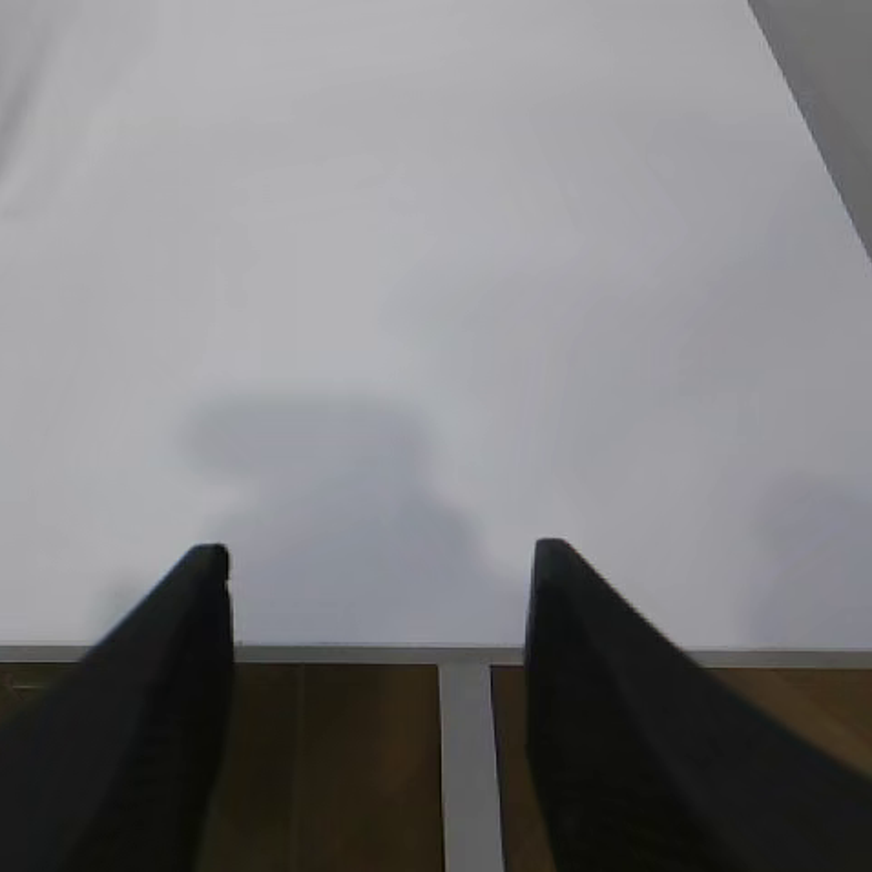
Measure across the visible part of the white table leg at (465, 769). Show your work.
Physical span ≈ 5.9 cm
Opposite edges: (442, 771), (496, 767)
Span in pixels = √((496 − 442)² + (771 − 767)²) = 54 px
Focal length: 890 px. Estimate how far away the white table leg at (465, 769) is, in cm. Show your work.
Distance = focal length × physical span / span in pixels = 890 × 5.9 / 54 = 97.2 cm
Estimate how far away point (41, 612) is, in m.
0.311
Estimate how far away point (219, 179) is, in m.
0.441
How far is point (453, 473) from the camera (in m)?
0.350
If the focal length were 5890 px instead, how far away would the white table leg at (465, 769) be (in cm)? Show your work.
Distance = focal length × physical span / span in pixels = 5890 × 5.9 / 54 = 643.5 cm
